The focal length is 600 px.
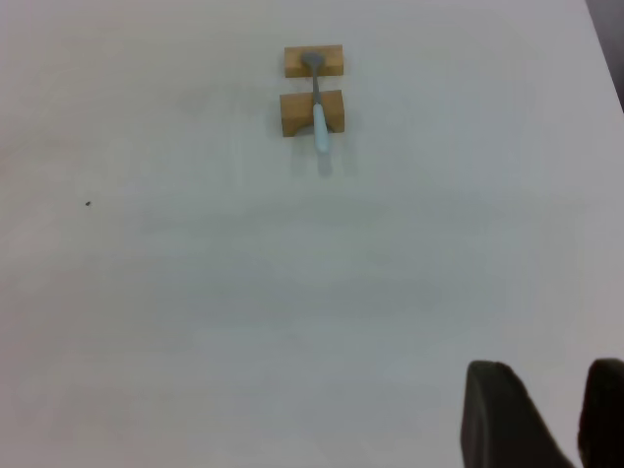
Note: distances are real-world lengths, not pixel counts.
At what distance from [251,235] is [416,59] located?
263 mm

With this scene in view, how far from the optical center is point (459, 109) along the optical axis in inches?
23.31

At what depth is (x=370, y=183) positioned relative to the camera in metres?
0.551

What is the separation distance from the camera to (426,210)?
1.761 ft

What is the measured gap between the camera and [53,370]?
46.8cm

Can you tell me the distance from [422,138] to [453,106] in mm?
51

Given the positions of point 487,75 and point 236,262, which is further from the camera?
point 487,75

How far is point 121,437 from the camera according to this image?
443 millimetres

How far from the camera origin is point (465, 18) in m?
0.653

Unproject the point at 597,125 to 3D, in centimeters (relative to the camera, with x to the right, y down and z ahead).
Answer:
(27.4, -10.4, 58.1)

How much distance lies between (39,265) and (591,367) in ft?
1.493

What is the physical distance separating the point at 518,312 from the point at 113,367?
32.5cm

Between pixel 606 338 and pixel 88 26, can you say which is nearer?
pixel 606 338

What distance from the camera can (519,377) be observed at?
46.3 cm

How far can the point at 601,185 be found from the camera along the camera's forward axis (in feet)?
1.796

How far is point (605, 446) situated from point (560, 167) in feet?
1.585

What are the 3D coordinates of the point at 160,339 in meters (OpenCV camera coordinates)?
(-0.121, 0.085, 0.480)

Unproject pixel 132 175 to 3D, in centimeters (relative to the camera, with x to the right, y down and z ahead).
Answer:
(-16.7, -5.4, 55.8)

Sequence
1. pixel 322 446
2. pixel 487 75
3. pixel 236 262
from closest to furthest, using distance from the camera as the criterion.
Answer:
pixel 322 446 < pixel 236 262 < pixel 487 75

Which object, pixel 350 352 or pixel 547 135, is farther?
pixel 547 135

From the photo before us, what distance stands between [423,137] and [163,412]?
339 millimetres

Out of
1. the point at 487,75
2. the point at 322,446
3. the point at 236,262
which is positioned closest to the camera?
the point at 322,446

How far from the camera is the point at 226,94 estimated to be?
0.605m
